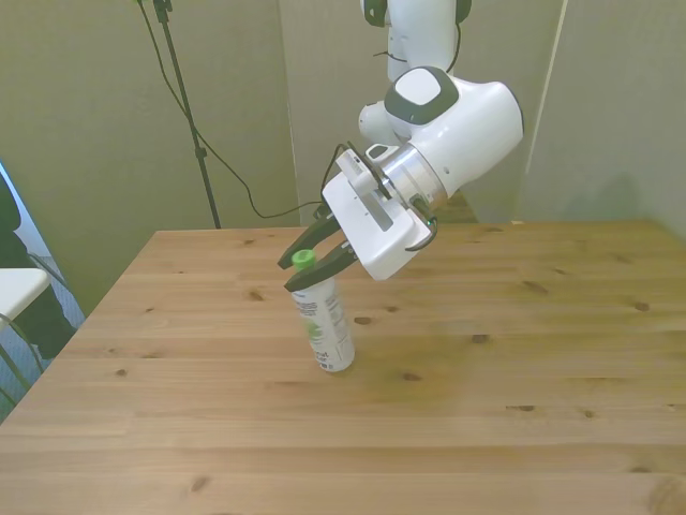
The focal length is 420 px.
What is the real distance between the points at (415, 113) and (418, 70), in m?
0.067
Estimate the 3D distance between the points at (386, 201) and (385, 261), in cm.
8.5
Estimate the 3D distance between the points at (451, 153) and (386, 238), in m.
0.125
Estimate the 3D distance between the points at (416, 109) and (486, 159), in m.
0.100
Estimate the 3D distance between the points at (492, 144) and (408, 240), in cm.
14.9
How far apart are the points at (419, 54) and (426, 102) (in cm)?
21.9
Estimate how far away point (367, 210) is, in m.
0.504
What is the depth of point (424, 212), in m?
0.466
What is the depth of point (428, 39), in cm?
64.2
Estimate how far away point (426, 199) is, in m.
0.486
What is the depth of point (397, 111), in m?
0.516
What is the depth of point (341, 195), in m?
0.556
